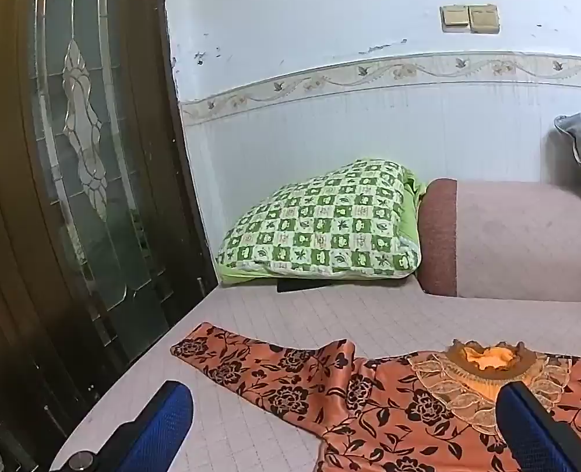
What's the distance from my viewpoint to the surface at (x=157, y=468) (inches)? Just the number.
3.0
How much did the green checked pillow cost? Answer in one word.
Unknown
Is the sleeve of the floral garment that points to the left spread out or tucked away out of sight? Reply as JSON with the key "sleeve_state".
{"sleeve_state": "spread out"}
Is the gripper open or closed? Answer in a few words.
It is open.
